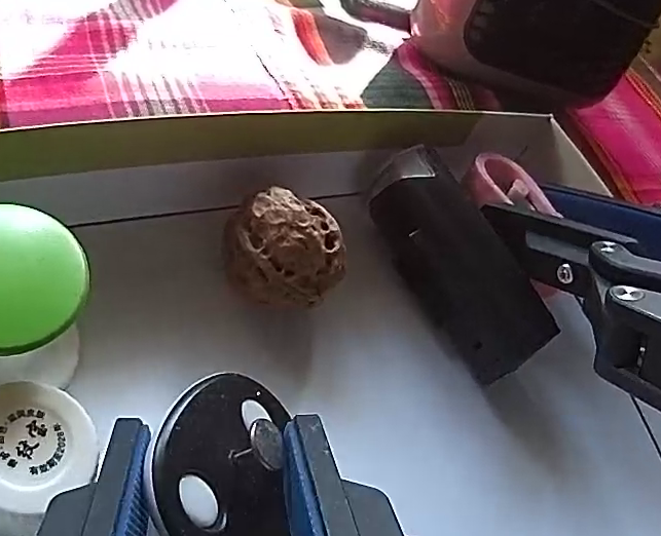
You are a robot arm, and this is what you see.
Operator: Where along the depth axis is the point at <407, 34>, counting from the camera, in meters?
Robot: 0.280 meters
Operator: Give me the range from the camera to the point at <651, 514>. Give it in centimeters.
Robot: 17.1 centimeters
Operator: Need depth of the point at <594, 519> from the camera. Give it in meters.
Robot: 0.162 meters
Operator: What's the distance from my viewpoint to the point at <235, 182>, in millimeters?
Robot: 164 millimeters
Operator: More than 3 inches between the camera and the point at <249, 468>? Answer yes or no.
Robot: Yes
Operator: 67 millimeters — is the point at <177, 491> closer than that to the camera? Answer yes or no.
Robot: No
